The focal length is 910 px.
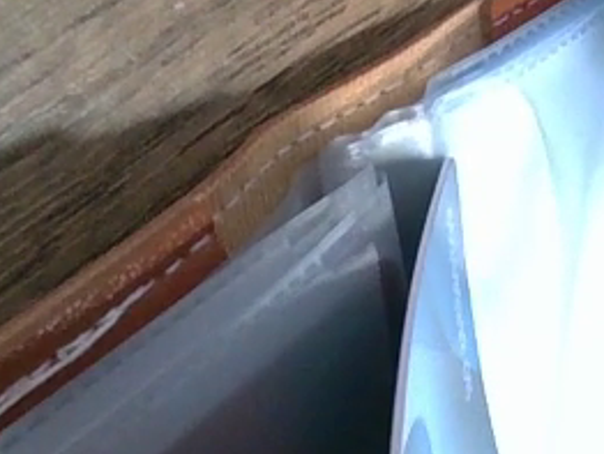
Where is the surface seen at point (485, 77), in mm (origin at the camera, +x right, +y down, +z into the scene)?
(20, -16, 100)

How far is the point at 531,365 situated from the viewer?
116mm

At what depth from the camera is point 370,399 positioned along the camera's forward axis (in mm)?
96

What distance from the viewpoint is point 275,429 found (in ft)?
0.290

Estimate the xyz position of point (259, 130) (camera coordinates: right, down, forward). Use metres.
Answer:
(-0.004, -0.009, 0.085)

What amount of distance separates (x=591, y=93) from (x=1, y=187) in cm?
7.3

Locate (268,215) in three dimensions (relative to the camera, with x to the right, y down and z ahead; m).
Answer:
(-0.003, -0.001, 0.085)

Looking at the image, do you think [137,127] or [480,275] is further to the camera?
[480,275]

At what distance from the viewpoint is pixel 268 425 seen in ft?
0.288

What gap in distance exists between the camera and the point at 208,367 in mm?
82

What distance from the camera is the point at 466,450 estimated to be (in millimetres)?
105

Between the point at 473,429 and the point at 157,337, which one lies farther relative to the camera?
the point at 473,429

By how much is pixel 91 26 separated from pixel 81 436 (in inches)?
1.28

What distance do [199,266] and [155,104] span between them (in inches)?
0.56

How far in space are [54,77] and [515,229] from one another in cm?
5.8

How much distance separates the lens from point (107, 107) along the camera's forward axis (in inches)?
2.96

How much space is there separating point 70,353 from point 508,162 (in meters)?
0.054

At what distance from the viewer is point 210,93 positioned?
81mm

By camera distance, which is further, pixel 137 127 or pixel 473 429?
pixel 473 429

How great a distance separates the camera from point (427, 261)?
0.302ft

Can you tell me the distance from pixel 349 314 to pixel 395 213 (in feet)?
0.038
